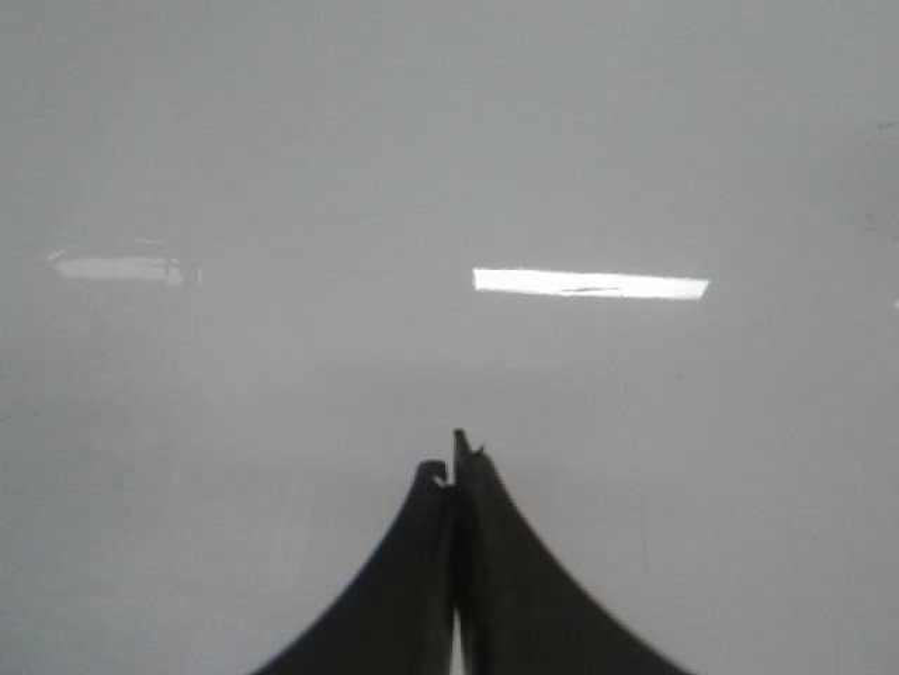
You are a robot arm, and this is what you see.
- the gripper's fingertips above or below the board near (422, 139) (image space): below
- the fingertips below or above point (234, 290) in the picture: below
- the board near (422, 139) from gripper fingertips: 33 centimetres
